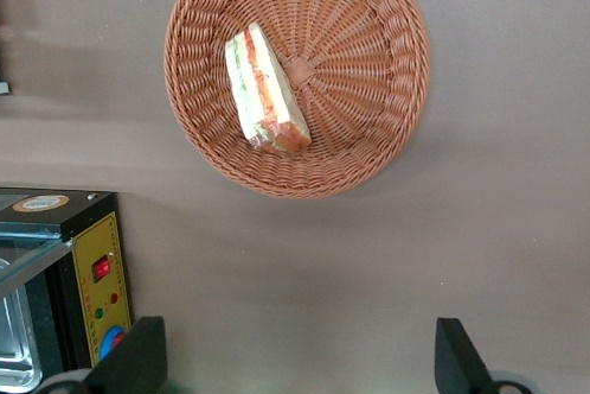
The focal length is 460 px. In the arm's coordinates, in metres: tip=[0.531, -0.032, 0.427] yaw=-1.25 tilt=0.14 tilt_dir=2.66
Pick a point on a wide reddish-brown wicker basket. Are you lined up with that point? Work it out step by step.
Wide reddish-brown wicker basket: at (339, 17)
Spot straight below the gripper: (360, 132)
Gap right in the image ≈ -0.024 m
Gap up in the image ≈ 0.133 m
Image right, in the arm's axes = (cos(yaw), sin(yaw)) = (cos(-1.25), sin(-1.25)) = (0.315, -0.949)
Image up, in the arm's axes = (-sin(yaw), cos(yaw)) = (0.949, 0.315)
Move = gap right * image right + gap up * image up = -0.024 * (0.315, -0.949) + 0.133 * (0.949, 0.315) = (0.119, 0.065) m
Target = tip + move = (0.531, -0.032) + (0.119, 0.065) = (0.650, 0.033) m
Distance to move = sqrt(0.119^2 + 0.065^2) = 0.136 m
Lined up (within 0.02 m)? 0.136 >= 0.02, so no
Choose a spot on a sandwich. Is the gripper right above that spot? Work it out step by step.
Sandwich: at (270, 116)
Spot straight below the gripper: (360, 132)
Gap right in the image ≈ -0.083 m
Gap up in the image ≈ 0.033 m
Image right, in the arm's axes = (cos(yaw), sin(yaw)) = (cos(-1.25), sin(-1.25)) = (0.315, -0.949)
Image up, in the arm's axes = (-sin(yaw), cos(yaw)) = (0.949, 0.315)
Move = gap right * image right + gap up * image up = -0.083 * (0.315, -0.949) + 0.033 * (0.949, 0.315) = (0.005, 0.089) m
Target = tip + move = (0.531, -0.032) + (0.005, 0.089) = (0.536, 0.057) m
Distance to move = sqrt(0.005^2 + 0.089^2) = 0.089 m
Lined up (within 0.02 m)? 0.089 >= 0.02, so no
